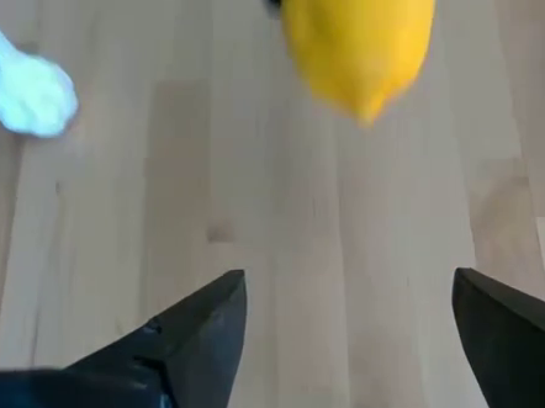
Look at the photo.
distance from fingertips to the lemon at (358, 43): 7.3 cm
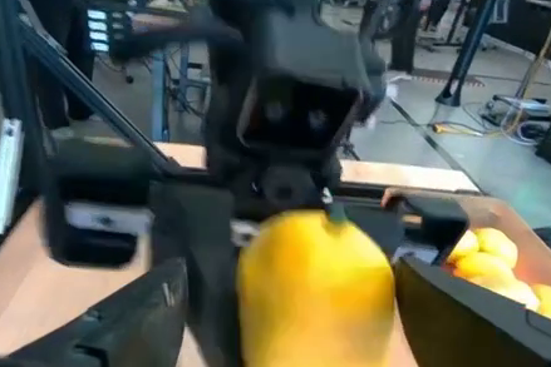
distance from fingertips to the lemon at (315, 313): 1.4 cm
